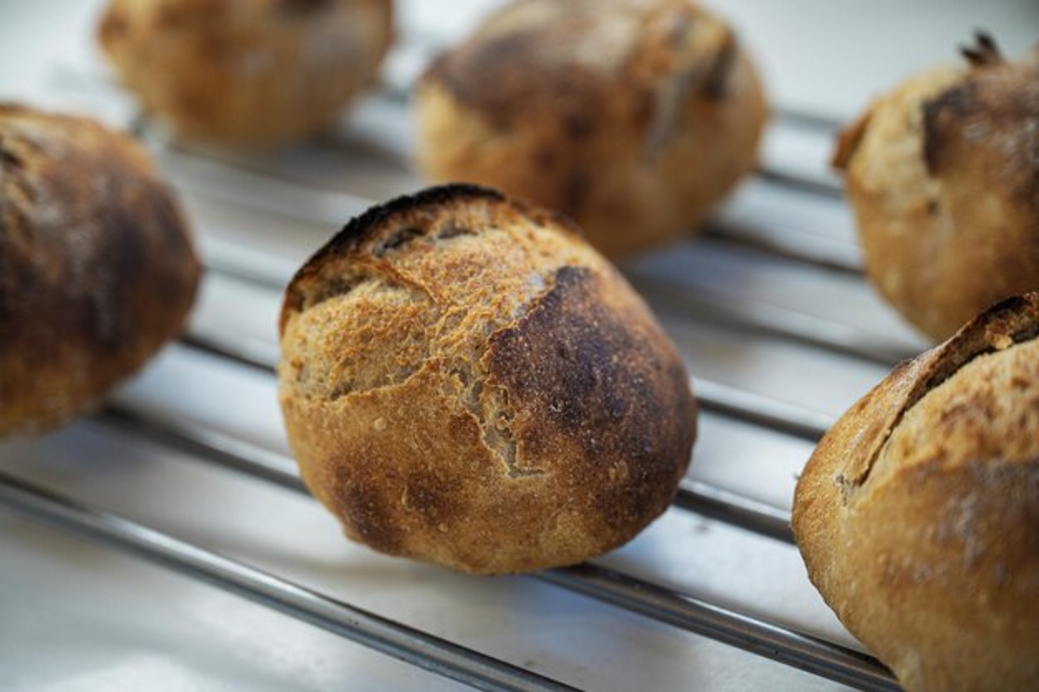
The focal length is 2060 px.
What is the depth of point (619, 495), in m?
0.426
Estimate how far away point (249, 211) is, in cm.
60.0
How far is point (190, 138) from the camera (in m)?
0.623
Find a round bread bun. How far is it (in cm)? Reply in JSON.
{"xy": [478, 385], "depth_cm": 41.7}
